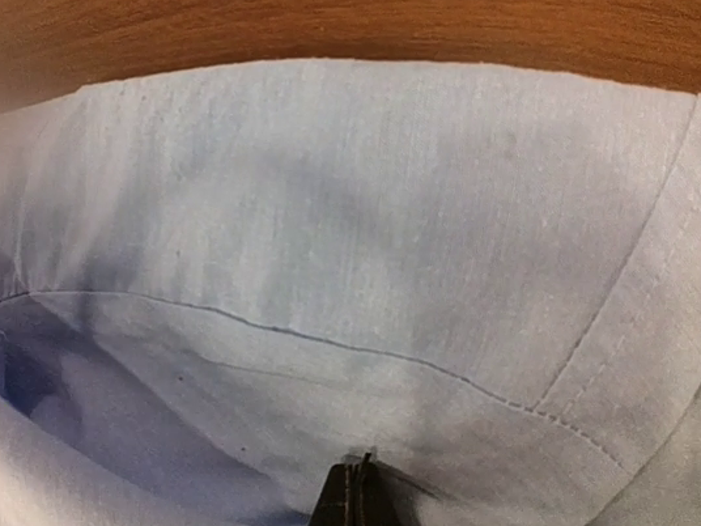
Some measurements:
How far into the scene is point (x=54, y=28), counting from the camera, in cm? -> Approx. 13.9 centimetres.
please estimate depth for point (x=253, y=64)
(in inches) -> Approx. 3.7 inches.
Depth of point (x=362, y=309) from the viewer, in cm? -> Approx. 8.5 centimetres.
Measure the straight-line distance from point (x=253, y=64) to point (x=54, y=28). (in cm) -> Approx. 12.3 centimetres.
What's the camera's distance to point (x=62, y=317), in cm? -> Approx. 12.5 centimetres.
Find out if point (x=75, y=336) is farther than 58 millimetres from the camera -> Yes.
